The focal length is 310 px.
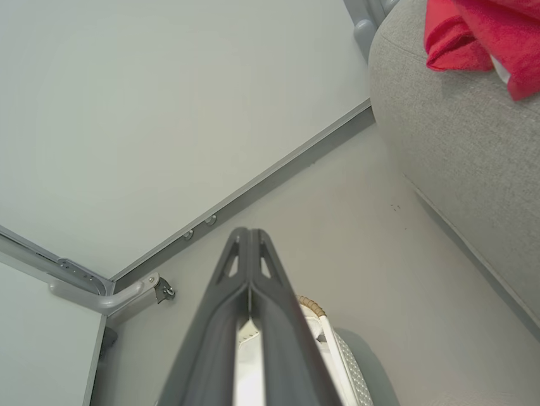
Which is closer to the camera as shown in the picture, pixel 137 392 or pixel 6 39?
pixel 6 39

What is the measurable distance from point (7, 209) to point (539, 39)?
0.969 metres

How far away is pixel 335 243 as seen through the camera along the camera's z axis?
0.640 metres

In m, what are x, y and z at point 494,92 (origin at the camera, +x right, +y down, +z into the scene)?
(0.163, -0.080, 0.240)

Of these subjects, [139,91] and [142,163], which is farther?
[142,163]

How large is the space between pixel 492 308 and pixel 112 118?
74.0cm

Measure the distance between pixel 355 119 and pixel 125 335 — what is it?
875mm

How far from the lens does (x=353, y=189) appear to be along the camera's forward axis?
0.697 metres

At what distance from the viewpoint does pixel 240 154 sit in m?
0.751

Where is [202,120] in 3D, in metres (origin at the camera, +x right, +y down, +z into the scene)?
(-0.149, -0.182, 0.681)

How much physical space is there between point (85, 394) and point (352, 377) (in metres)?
0.657

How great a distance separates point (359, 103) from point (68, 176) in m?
0.701

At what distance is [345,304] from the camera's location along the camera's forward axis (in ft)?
1.815

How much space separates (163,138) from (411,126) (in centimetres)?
52.1

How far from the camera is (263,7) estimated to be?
0.577 m

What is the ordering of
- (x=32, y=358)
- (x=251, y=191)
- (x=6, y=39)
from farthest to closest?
1. (x=251, y=191)
2. (x=32, y=358)
3. (x=6, y=39)

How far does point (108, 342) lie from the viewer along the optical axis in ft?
2.780

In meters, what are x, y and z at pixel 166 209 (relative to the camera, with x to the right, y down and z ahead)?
(-0.277, 0.018, 0.805)

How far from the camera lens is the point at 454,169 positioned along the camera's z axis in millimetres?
297

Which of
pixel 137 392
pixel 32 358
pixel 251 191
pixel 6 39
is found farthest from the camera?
pixel 251 191

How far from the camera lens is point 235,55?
0.615 metres

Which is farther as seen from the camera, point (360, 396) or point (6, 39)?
point (6, 39)

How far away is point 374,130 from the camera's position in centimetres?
76.9
